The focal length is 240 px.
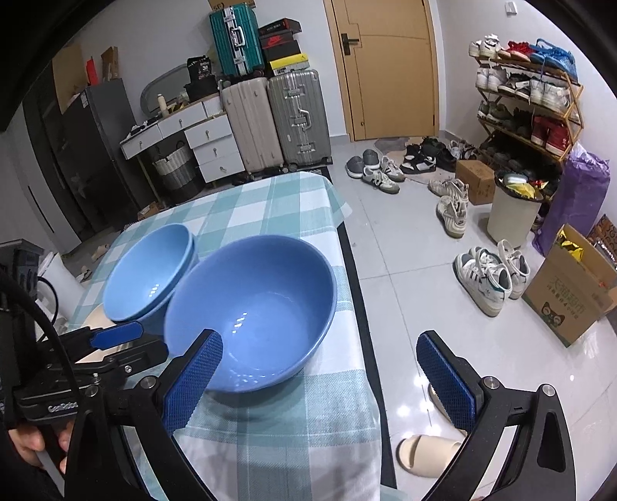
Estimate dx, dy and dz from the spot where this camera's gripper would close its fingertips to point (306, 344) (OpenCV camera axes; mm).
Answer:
(-17, 56, 139)

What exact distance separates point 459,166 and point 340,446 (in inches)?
64.09

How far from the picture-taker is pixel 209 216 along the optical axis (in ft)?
1.818

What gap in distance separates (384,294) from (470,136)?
213.9cm

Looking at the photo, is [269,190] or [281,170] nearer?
[269,190]

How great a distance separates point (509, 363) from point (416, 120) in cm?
247.9

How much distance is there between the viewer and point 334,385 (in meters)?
0.254

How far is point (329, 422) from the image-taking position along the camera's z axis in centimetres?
22.4

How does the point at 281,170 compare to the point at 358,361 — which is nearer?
the point at 358,361

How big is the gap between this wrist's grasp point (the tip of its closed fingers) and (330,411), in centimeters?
16.7

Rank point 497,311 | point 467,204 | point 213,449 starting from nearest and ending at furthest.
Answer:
point 213,449 → point 497,311 → point 467,204

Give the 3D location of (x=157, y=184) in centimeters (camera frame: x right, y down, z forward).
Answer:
(-167.6, -83.9, 191.5)

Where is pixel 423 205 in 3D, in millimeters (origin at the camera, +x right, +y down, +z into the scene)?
(620, -358, 1286)

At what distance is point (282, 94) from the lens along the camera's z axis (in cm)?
138.5

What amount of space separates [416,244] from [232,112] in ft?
5.217

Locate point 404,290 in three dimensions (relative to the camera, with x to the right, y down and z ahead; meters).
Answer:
(0.345, 0.100, 0.919)

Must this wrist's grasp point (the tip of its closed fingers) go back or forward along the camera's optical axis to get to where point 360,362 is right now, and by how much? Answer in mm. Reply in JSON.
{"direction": "forward", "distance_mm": 141}

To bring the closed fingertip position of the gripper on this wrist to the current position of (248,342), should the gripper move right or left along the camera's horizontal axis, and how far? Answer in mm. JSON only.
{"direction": "left", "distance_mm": 93}

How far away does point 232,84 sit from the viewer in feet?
4.363

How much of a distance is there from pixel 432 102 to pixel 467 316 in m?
2.386

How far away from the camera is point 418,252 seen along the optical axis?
104.4 cm

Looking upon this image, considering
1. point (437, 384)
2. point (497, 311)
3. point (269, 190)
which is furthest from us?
point (497, 311)

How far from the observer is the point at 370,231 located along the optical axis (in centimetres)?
119.4

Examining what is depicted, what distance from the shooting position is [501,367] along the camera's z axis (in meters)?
0.599

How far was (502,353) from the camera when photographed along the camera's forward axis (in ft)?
2.066

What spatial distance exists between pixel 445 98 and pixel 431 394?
284.8cm
